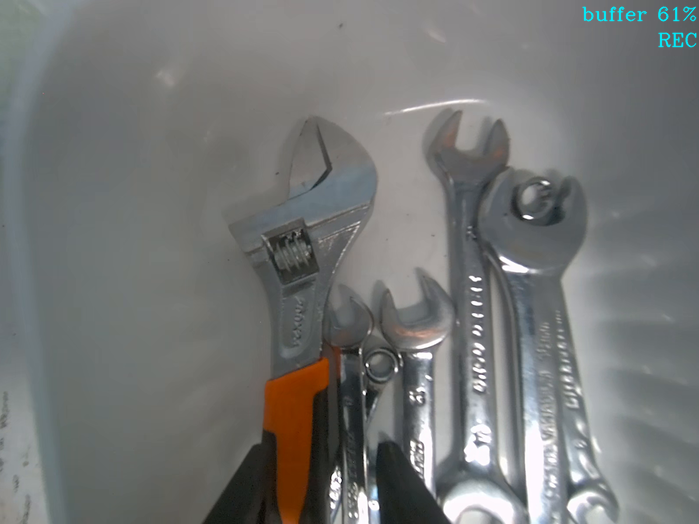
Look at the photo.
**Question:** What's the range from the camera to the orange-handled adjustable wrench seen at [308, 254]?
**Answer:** 0.111m.

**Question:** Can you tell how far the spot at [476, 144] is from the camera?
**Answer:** 0.112m.

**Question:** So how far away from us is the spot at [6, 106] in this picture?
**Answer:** 0.121m.

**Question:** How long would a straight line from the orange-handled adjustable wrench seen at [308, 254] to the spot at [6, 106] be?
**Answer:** 0.150m.

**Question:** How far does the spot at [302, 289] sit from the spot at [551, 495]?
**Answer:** 0.113m.

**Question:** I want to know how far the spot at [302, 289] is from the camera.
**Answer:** 0.112m.

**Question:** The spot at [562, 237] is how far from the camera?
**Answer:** 0.109m.

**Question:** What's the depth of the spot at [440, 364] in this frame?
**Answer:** 0.113m.

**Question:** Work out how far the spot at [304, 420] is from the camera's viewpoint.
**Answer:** 0.102m.

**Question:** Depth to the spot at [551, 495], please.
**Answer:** 0.108m.

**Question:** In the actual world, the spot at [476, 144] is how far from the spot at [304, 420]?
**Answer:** 0.111m.

